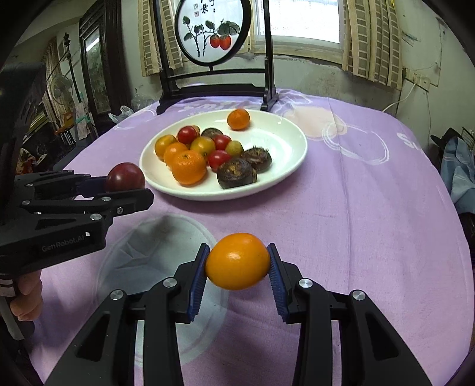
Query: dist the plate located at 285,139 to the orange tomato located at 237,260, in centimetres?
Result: About 24.8 centimetres.
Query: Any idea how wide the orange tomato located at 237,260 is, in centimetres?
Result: About 3.7 centimetres.
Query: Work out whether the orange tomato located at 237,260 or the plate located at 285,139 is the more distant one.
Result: The plate.
